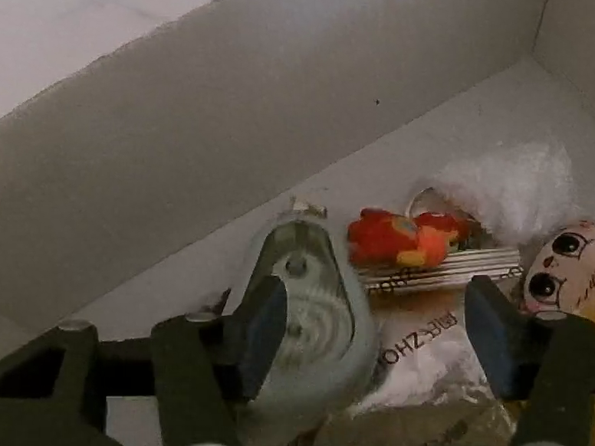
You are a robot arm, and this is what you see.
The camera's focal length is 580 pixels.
From this photo, how wide is the small red-orange toy?
1.9 centimetres or so.
checking depth order, the white cardboard box or the small red-orange toy nearer the camera?
The small red-orange toy is closest.
